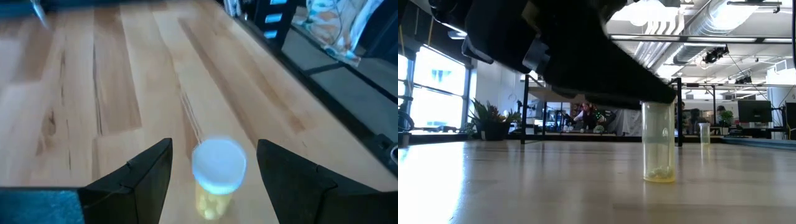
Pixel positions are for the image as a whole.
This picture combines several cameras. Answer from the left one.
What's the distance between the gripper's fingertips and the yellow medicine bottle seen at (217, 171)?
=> 17 mm.
